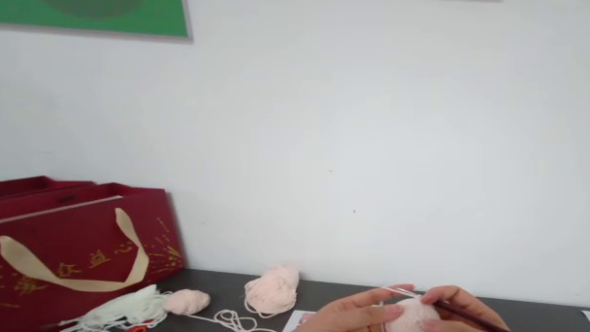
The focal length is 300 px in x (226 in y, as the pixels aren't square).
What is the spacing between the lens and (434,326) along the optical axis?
16.4 cm

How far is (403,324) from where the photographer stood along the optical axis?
17.9cm

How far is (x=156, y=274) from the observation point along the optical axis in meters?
0.570

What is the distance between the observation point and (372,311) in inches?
7.48

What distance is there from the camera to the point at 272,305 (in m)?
0.421

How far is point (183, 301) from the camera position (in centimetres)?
43.8

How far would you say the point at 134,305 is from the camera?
1.505 ft

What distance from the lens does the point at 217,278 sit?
71.0cm

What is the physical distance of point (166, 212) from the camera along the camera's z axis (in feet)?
1.882
